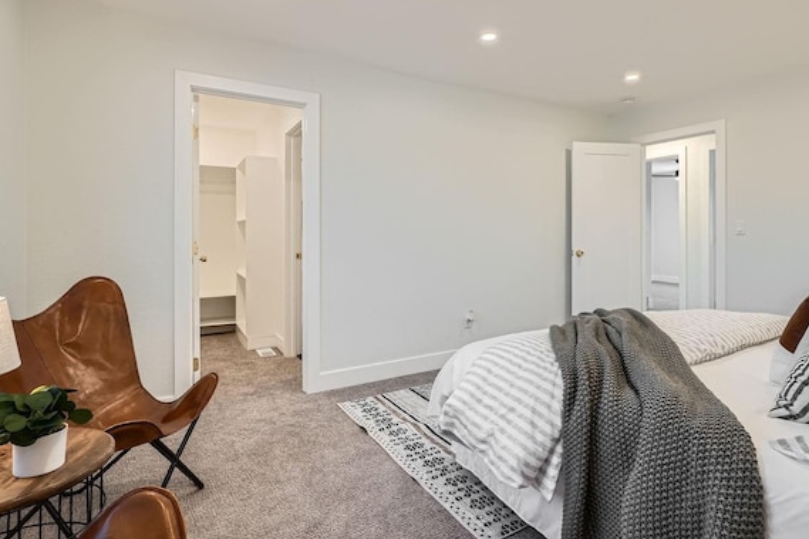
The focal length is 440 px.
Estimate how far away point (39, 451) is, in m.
1.185
